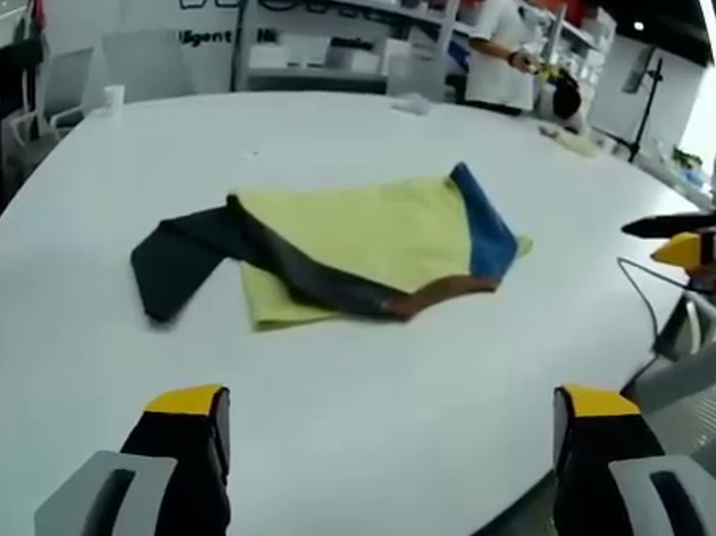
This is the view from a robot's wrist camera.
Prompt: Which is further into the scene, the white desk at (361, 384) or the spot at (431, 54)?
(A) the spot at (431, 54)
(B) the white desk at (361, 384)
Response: A

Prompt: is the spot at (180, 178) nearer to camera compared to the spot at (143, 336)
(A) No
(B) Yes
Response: A

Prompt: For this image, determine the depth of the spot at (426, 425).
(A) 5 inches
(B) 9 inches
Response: B

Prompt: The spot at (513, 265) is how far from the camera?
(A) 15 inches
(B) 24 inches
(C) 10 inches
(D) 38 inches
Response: A

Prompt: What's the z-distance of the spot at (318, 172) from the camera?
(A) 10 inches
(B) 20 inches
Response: B

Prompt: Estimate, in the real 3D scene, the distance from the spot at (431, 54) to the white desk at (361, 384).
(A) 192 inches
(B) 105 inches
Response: B

